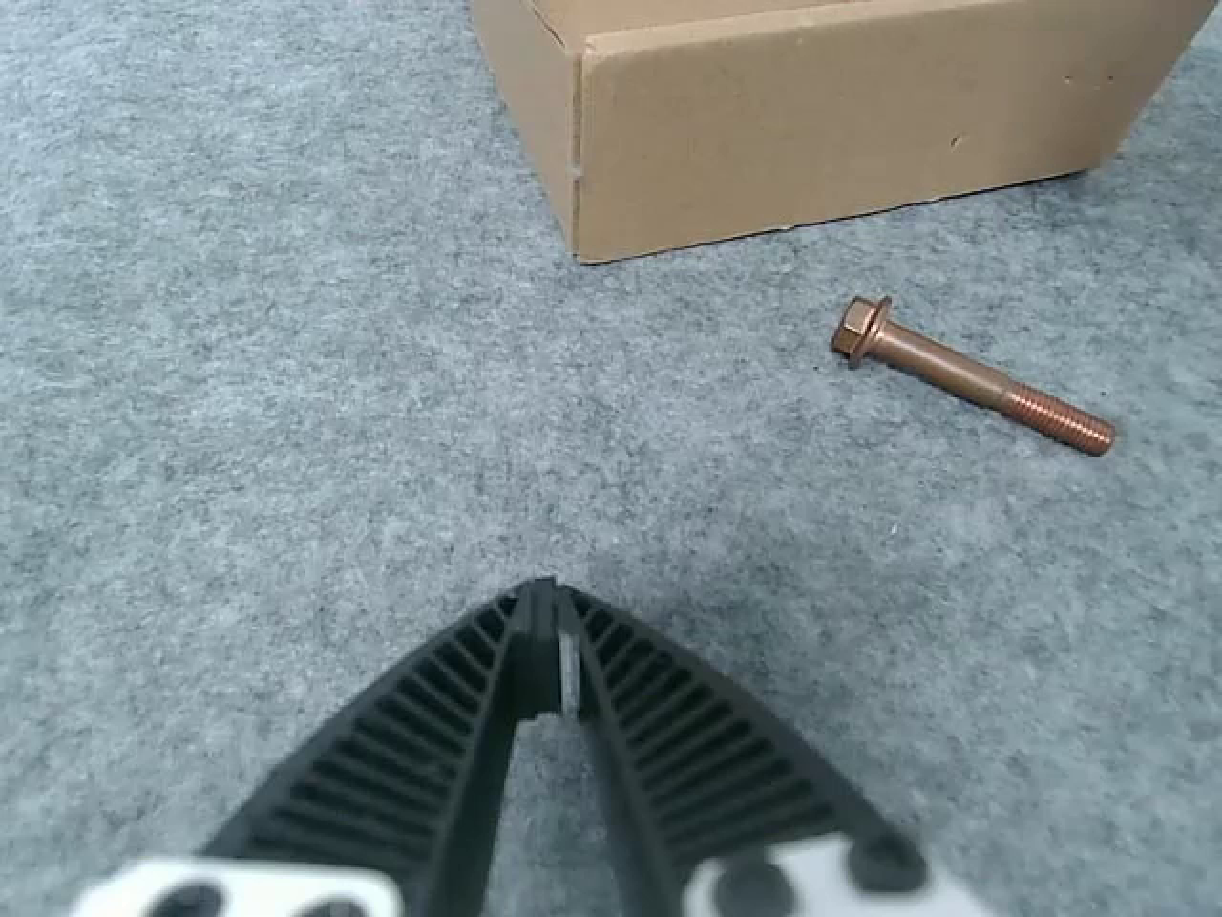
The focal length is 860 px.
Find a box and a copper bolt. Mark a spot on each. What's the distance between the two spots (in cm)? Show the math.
Box: at (684, 123), depth ≈ 22.2 cm
Copper bolt: at (867, 333), depth ≈ 22.6 cm
Offset across the image ≈ 7.2 cm
Depth offset = 22.6 − 22.2 = 0.4 cm
Total distance = √(offset across the image² + depth offset²) = √(7.2² + 0.4²) = 7.2 cm
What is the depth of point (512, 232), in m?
0.261
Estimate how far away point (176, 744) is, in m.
0.173
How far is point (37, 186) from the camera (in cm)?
26.0
